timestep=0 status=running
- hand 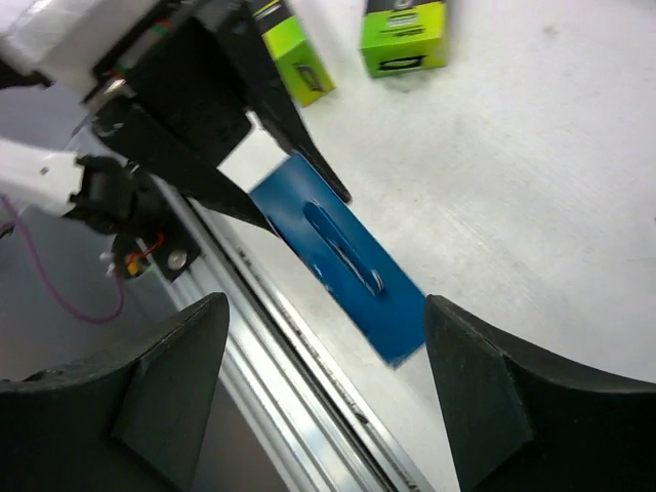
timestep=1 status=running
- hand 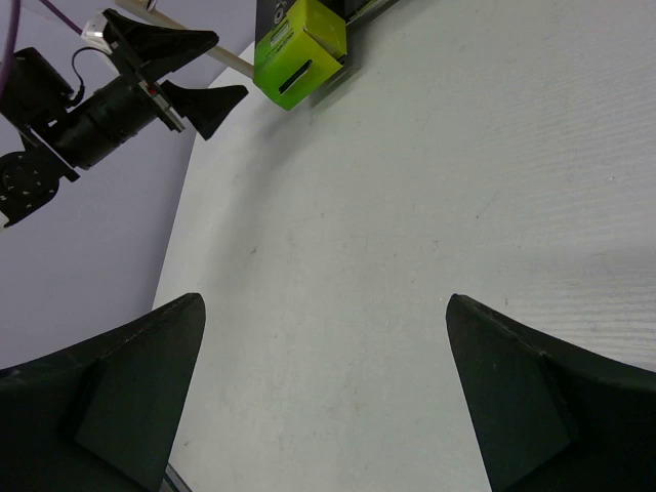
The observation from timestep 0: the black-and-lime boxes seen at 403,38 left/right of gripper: Right.
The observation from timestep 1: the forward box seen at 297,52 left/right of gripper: Left.
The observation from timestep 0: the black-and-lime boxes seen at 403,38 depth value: 464mm.
